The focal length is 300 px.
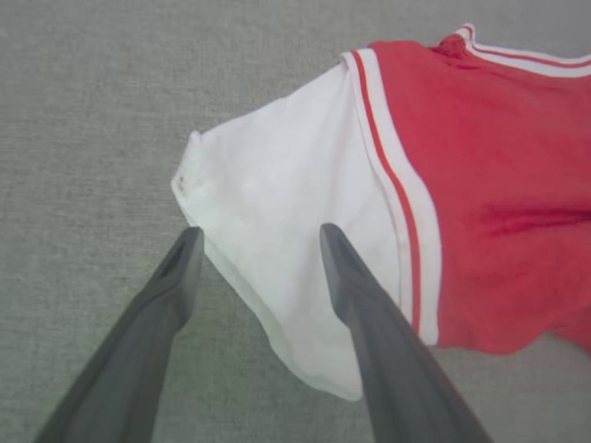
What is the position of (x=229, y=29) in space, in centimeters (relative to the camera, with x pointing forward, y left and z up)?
(17.5, 4.0, 11.6)

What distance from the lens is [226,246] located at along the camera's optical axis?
134 millimetres

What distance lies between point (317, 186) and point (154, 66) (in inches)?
4.38

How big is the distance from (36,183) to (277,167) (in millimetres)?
112

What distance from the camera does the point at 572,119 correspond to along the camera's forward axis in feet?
0.634

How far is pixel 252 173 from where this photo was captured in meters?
0.145

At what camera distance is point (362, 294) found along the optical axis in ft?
0.257

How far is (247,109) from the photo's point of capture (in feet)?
0.522

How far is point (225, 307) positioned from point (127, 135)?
3.81 inches

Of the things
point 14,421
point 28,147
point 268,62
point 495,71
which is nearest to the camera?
point 14,421

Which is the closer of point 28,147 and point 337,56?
point 28,147

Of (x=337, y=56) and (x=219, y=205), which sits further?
(x=337, y=56)

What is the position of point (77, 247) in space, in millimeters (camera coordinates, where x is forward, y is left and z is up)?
(126, 96, -11)

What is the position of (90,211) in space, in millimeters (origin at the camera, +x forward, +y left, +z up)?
(130, 93, 4)

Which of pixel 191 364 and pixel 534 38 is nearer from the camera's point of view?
pixel 191 364

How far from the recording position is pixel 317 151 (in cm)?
15.3

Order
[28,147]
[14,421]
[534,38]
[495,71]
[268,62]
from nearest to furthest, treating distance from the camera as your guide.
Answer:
[14,421]
[28,147]
[268,62]
[495,71]
[534,38]

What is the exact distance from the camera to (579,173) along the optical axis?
0.170 m

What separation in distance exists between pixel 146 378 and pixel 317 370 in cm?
8.3

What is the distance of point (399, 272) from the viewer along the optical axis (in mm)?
133

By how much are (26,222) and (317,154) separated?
0.451 ft

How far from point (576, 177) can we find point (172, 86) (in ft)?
0.736

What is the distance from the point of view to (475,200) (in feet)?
0.476
